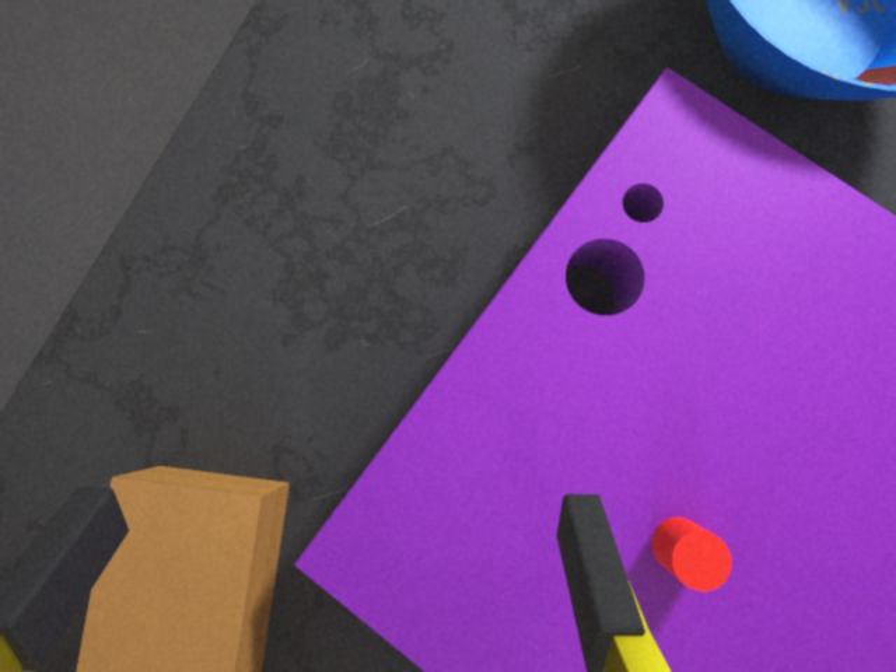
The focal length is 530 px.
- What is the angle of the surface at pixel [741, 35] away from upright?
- 25°
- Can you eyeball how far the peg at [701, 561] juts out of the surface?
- 1.7 centimetres
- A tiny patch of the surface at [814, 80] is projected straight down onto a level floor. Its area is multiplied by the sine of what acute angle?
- 23°
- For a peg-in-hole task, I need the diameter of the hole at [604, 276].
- 2.7 centimetres
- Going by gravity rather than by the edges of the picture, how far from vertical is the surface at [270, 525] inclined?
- 0°
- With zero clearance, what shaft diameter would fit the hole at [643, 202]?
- 1.4 centimetres
